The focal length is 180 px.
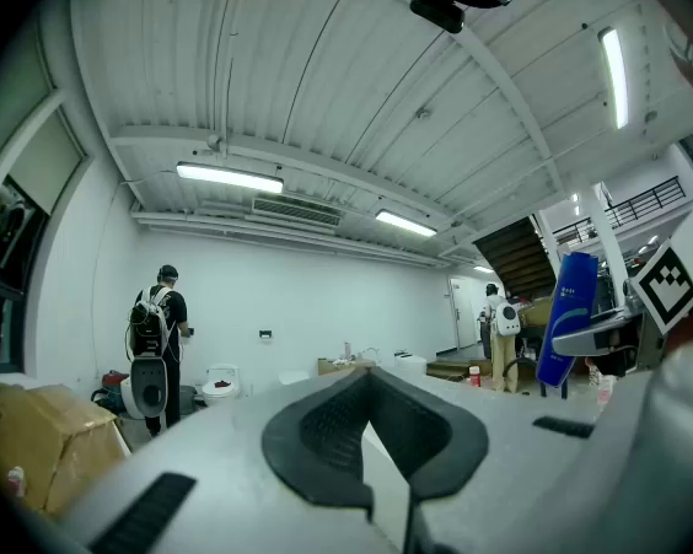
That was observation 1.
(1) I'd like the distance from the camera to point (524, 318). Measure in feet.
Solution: 7.1 ft
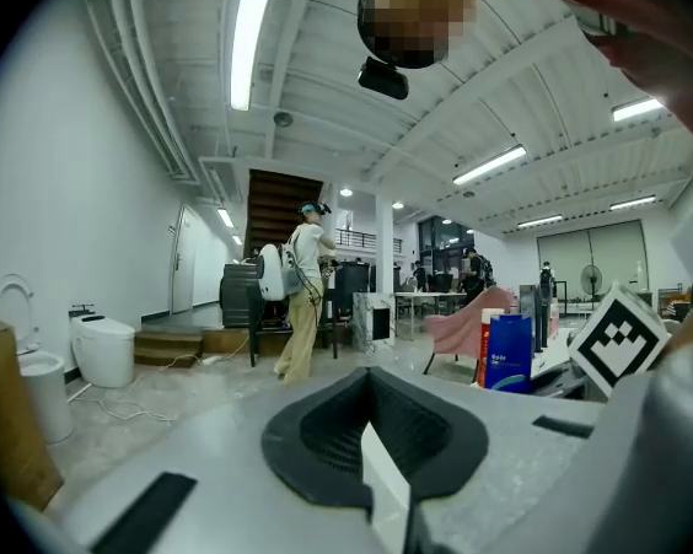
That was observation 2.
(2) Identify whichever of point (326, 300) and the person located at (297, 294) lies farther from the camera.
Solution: Point (326, 300)
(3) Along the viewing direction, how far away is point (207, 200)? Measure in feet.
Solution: 11.3 ft
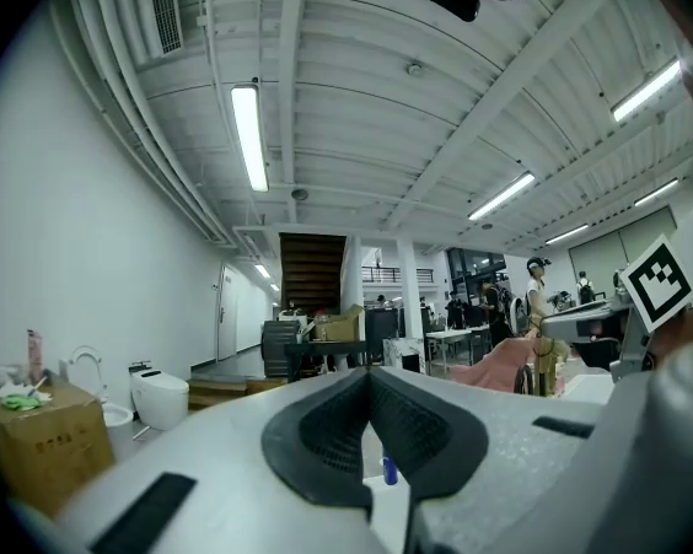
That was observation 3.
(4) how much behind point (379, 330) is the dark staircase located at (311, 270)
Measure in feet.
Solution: 3.6 ft
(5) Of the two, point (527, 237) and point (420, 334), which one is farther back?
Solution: Point (527, 237)
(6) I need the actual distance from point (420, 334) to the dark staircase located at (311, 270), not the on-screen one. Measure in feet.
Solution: 8.7 ft
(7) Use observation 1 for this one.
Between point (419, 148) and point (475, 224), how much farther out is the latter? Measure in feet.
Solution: 4.8 ft
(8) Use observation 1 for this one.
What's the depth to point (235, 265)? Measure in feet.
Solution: 9.1 ft
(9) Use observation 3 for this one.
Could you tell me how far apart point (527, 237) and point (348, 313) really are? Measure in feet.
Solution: 17.2 ft
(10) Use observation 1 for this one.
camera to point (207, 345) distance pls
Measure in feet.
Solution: 7.5 ft
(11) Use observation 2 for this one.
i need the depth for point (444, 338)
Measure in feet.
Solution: 5.0 ft
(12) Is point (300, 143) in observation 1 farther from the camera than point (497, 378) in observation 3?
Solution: Yes
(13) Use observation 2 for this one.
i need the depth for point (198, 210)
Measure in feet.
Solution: 12.0 ft
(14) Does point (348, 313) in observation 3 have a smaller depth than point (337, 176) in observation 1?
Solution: No
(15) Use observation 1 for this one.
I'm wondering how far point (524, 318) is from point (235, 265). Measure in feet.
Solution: 15.4 ft
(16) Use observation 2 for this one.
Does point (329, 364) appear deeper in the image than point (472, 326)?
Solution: Yes
